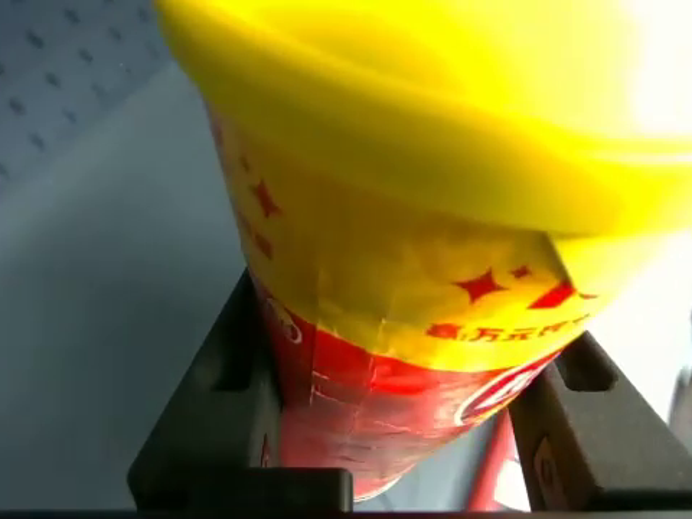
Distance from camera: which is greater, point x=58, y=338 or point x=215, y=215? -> point x=215, y=215
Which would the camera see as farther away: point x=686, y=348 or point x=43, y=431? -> point x=686, y=348
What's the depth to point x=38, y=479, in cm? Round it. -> 20
